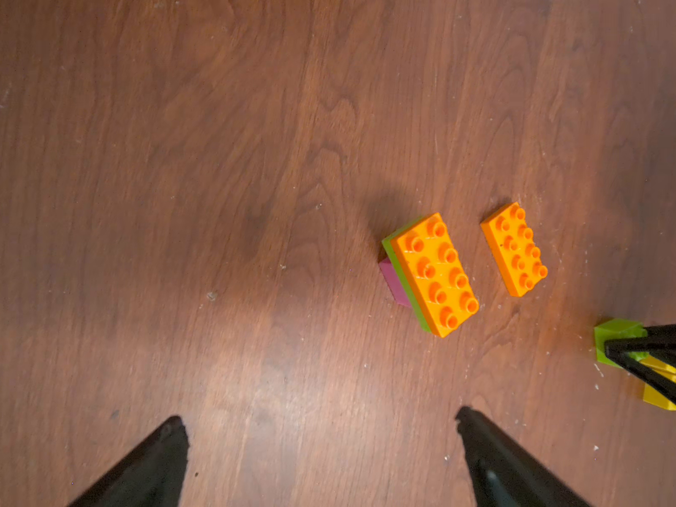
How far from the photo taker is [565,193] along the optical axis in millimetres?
255

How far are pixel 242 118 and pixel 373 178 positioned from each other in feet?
0.297

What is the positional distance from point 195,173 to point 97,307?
8.6 centimetres

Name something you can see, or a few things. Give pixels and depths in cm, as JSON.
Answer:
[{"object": "loose orange brick", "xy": [513, 250], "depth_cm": 22.1}, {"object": "half-built carrot", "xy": [433, 271], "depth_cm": 16.5}]

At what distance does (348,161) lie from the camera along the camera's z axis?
19.2 cm

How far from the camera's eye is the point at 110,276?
0.149 meters

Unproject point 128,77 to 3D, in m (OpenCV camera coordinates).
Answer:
(-0.114, -0.089, 0.152)

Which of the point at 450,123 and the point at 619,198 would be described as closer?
the point at 450,123

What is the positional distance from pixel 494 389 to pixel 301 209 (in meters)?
0.206

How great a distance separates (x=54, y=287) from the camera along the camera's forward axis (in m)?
0.141

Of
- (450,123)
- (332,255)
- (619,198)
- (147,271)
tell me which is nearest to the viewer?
(147,271)

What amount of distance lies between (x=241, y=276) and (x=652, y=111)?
0.408 meters

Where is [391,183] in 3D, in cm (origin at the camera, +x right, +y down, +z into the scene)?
(3.7, -4.6, 20.3)

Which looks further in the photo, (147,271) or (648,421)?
(648,421)

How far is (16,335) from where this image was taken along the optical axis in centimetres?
13.6

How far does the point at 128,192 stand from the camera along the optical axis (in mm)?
152

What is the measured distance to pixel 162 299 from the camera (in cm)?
15.7

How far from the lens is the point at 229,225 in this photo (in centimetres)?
16.9
